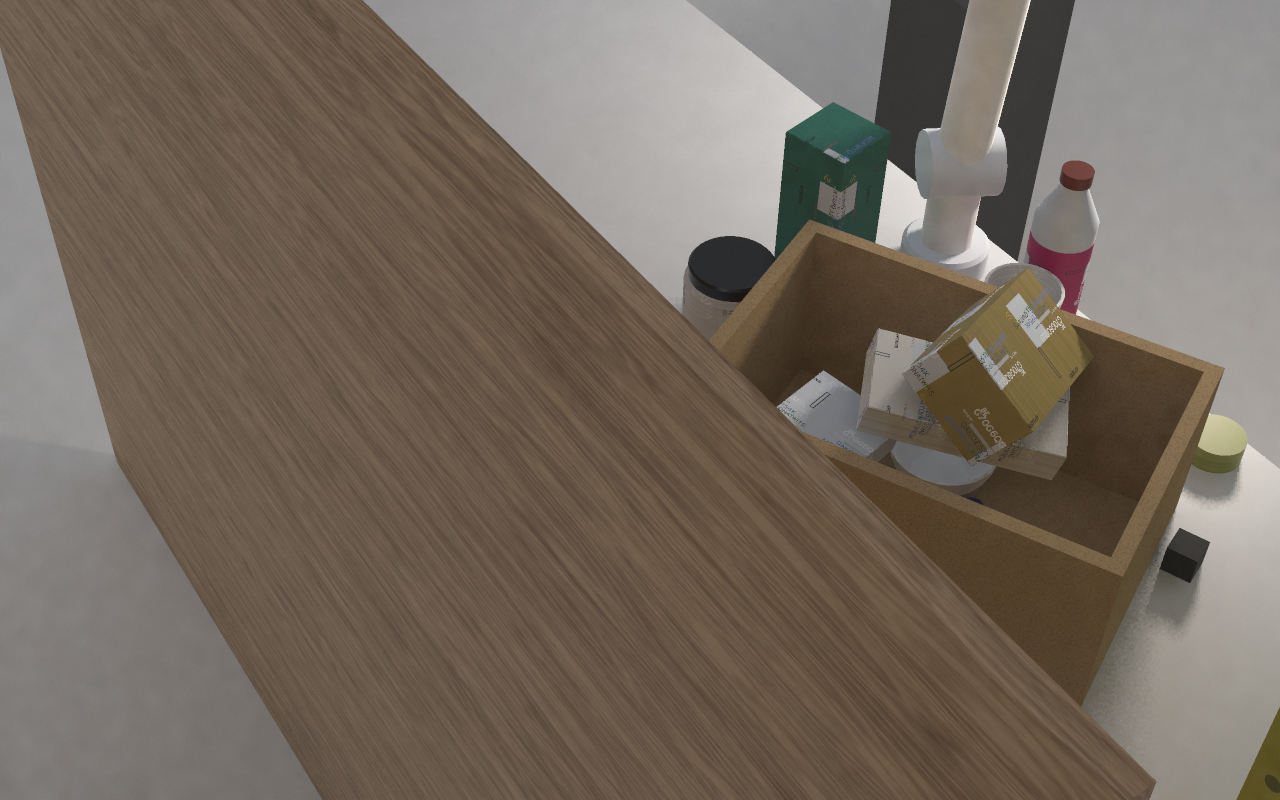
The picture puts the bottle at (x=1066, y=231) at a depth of 1.59 metres.
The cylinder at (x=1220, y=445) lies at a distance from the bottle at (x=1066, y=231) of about 0.24 metres.
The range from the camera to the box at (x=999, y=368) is 1.33 metres.
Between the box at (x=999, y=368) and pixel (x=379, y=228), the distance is 0.49 metres.
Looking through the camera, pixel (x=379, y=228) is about 1.24 metres away.
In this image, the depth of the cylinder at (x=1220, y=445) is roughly 1.55 metres.
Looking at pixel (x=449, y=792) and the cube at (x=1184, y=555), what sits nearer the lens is the cube at (x=1184, y=555).
